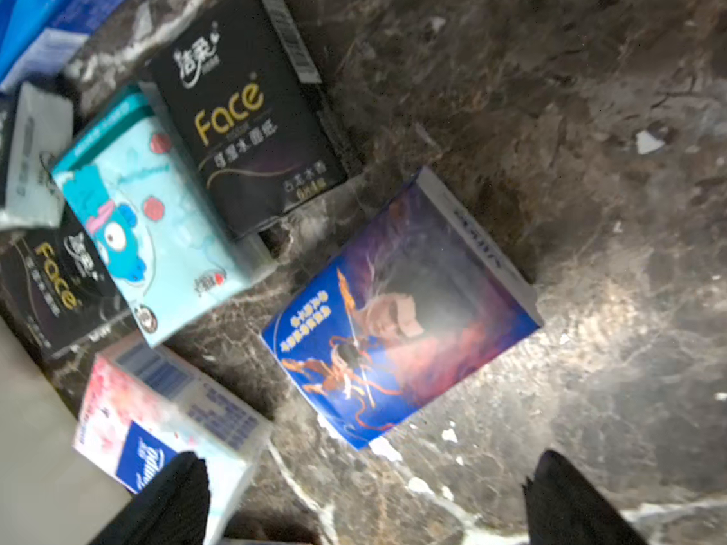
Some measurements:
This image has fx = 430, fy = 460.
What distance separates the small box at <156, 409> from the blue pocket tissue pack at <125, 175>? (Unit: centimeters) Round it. About 9 cm.
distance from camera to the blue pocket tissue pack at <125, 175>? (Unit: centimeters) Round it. About 15 cm.
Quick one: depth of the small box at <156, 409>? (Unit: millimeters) About 170 mm.
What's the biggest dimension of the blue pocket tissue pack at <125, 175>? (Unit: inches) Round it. About 3 in.
